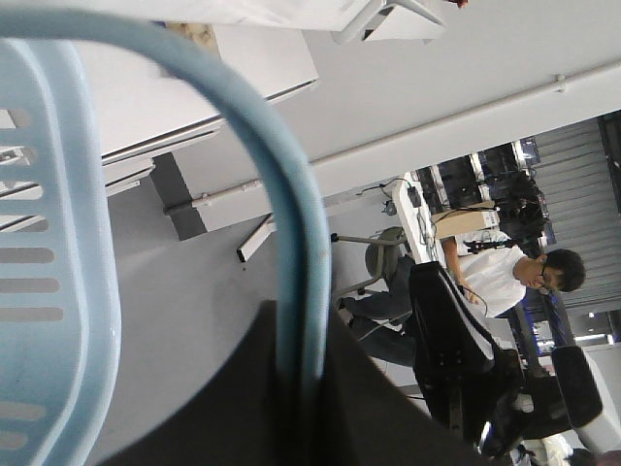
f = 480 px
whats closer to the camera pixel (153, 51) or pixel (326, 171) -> Should be pixel (153, 51).
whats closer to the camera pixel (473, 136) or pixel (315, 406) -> Should be pixel (315, 406).
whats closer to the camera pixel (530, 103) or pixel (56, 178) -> Should be pixel (56, 178).
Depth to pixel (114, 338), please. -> Depth: 26 centimeters.
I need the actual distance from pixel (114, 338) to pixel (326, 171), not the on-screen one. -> Looks like 116 centimeters.
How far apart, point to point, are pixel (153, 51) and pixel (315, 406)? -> Around 6 centimeters.
